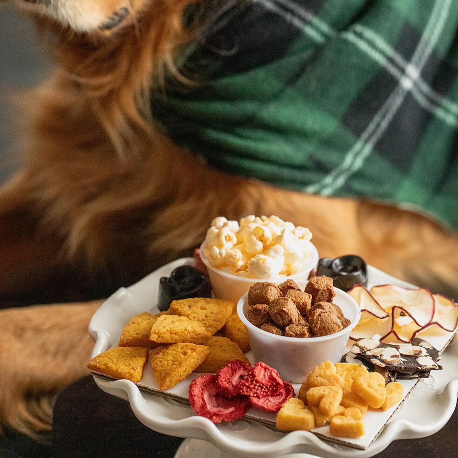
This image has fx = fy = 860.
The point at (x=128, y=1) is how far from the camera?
Approximately 62.1 centimeters
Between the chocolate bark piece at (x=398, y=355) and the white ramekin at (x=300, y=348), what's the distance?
Approximately 5.7 centimeters
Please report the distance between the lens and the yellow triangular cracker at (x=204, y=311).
Approximately 53.0 centimeters
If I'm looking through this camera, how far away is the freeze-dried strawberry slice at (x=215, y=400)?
Approximately 47.1 centimeters
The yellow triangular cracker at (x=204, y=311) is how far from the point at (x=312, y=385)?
Approximately 9.2 centimeters
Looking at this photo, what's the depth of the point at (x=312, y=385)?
Approximately 47.0 centimeters
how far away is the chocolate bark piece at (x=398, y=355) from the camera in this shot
Approximately 49.2 centimeters
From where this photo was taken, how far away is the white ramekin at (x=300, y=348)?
Approximately 48.8 centimeters
